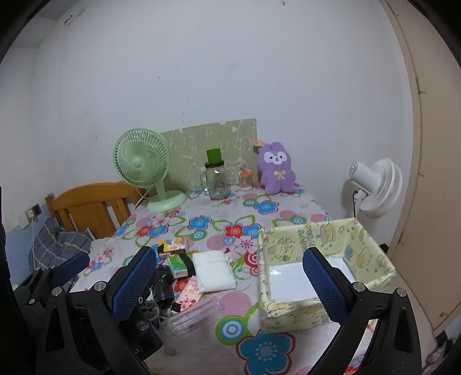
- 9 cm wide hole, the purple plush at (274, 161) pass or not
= no
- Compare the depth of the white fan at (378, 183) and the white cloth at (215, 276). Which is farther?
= white fan
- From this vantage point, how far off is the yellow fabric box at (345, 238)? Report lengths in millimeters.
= 289
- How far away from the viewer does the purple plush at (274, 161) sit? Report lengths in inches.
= 25.6
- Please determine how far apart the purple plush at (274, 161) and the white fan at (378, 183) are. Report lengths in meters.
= 0.491
